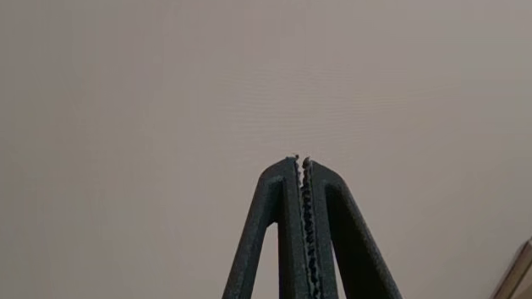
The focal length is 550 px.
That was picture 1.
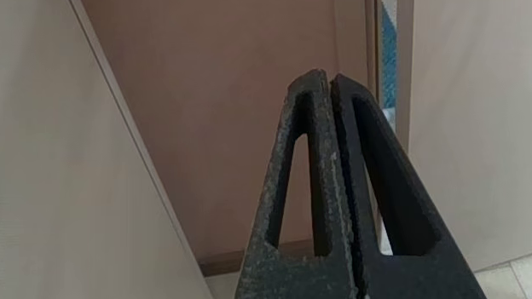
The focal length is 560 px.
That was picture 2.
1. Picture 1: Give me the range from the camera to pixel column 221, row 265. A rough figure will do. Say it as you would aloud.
Six hundred seventy-one millimetres
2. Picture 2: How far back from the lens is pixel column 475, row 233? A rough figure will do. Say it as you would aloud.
Eight hundred eighteen millimetres
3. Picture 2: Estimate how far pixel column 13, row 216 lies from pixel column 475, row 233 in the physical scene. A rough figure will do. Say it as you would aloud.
Six hundred seventy-seven millimetres
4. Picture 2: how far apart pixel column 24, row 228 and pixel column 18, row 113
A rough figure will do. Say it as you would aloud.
Seventy-one millimetres
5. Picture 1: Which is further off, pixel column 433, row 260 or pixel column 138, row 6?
Pixel column 433, row 260
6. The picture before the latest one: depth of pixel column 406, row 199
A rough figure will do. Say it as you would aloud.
Six hundred thirty-three millimetres
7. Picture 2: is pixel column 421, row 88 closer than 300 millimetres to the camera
No
